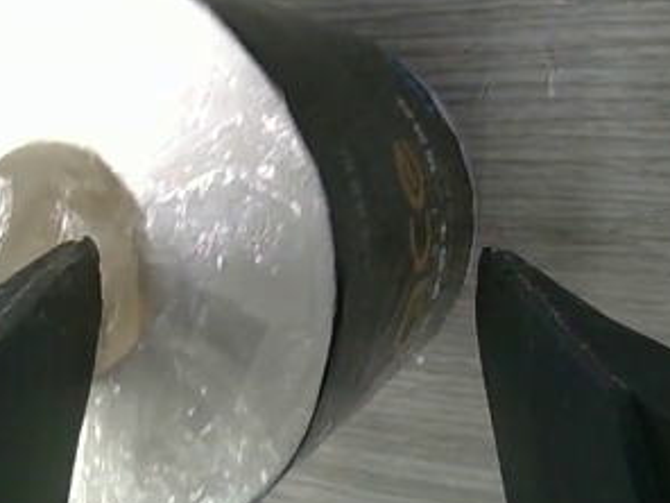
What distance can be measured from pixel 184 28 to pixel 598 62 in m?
0.114

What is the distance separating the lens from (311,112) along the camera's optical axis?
132mm

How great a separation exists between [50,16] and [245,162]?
41mm

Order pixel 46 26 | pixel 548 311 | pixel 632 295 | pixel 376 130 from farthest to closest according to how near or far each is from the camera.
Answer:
pixel 632 295 → pixel 376 130 → pixel 46 26 → pixel 548 311

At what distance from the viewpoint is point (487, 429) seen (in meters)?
0.229

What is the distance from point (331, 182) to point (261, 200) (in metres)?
0.011

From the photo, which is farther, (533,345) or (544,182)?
(544,182)

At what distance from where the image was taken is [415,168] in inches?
6.77

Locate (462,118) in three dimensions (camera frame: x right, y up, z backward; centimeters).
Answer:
(3.1, 3.3, -21.7)

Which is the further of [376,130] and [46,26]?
[376,130]

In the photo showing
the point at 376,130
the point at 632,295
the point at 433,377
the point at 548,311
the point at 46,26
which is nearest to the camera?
the point at 548,311

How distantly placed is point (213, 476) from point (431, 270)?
0.063 meters

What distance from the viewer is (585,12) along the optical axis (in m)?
0.204

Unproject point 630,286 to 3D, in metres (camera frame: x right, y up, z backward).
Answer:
(0.069, -0.008, -0.210)

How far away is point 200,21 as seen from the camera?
0.419ft

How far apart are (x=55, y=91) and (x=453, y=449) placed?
0.466 ft

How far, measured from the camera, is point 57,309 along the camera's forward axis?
0.401 feet

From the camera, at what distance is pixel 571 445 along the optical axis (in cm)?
10.3

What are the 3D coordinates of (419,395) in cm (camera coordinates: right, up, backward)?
(2.2, -3.7, -23.4)

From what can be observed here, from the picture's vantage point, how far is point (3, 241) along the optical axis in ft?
0.482

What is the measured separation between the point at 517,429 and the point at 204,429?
4.6 cm

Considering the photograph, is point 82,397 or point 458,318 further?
point 458,318

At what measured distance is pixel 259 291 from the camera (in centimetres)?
13.0
